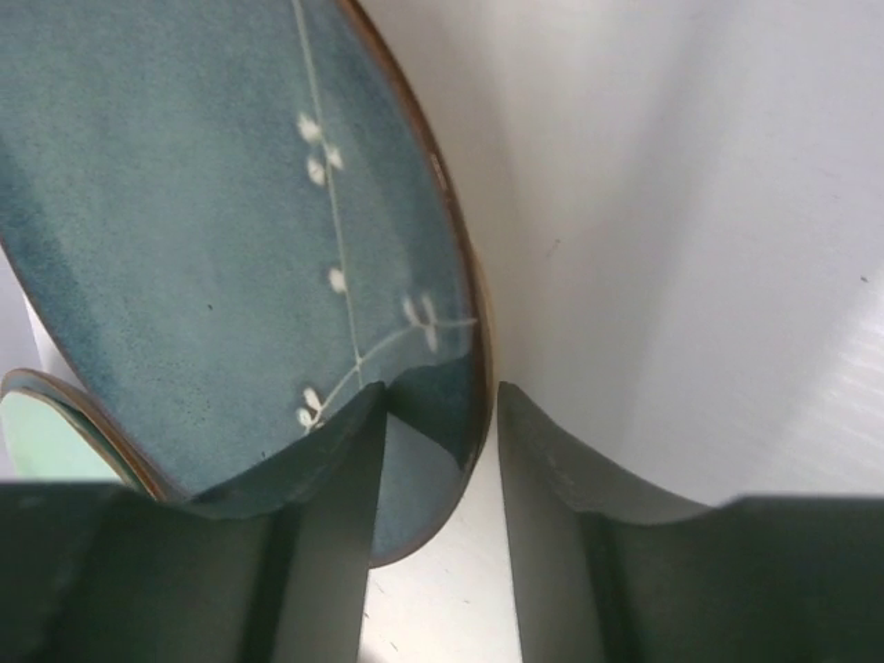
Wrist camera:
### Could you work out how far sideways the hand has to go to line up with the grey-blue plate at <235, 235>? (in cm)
6.2 cm left or so.

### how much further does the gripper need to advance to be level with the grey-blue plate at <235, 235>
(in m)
I'd say 0.047 m.

